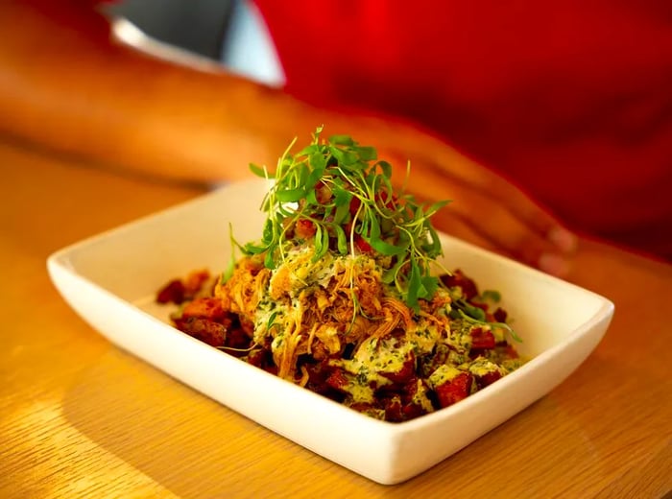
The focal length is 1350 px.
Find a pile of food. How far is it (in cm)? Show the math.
Pixel: (350, 294)
Opposite edges: (235, 245), (509, 371)
Apparent span = √((509 - 235)² + (371 - 245)²) = 302 px
Physical span ≈ 12.9 cm
Distance from the camera = focal length · physical span / apparent span = 1350 · 12.9 / 302 = 57.7 cm
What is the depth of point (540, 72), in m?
0.784
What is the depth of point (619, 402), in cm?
59.0
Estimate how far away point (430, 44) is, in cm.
81.4
